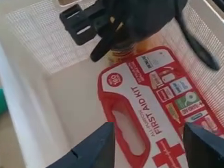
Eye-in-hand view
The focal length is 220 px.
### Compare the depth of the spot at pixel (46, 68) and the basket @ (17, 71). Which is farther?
spot at pixel (46, 68)

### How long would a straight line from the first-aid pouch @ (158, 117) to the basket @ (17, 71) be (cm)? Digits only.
23.1

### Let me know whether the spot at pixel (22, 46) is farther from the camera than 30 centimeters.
yes

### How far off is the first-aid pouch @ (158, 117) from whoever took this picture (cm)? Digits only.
36.6

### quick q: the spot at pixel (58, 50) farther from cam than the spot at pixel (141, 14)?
yes

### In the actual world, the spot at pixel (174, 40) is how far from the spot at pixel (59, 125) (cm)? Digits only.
27.7

